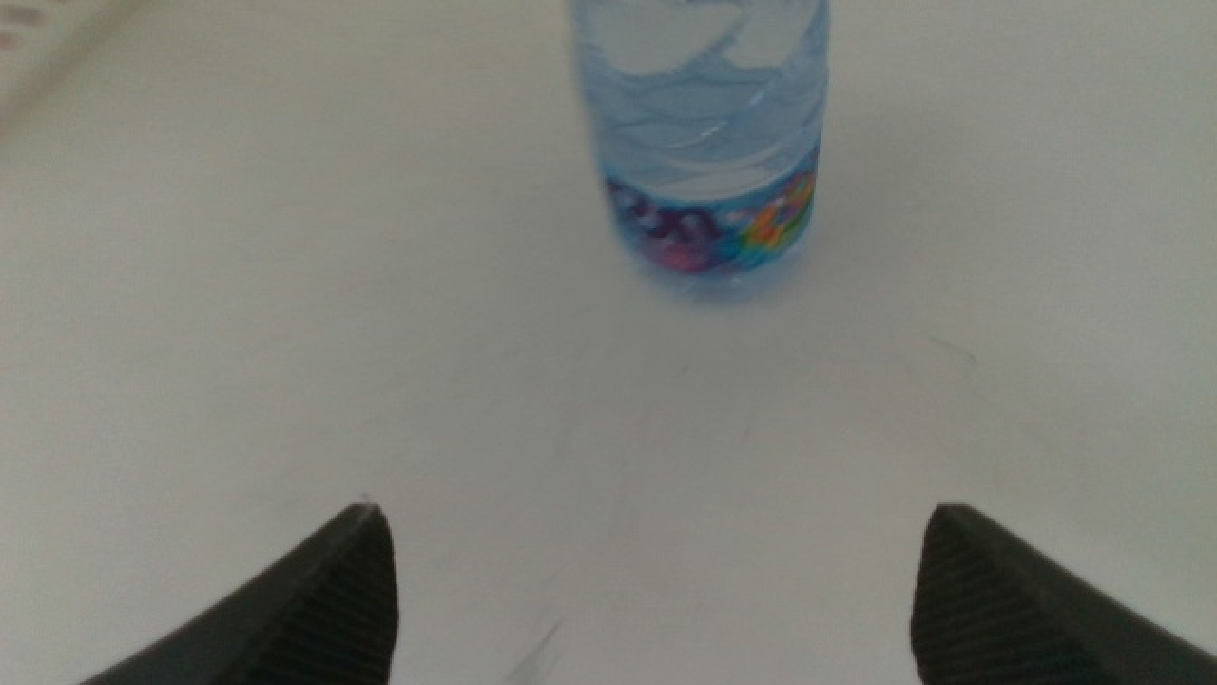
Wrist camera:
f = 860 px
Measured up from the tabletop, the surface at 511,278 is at zero centimetres.
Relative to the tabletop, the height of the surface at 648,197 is seven centimetres.
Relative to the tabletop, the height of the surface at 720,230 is six centimetres.
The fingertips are fourteen centimetres off the tabletop.
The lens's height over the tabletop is twenty-six centimetres.
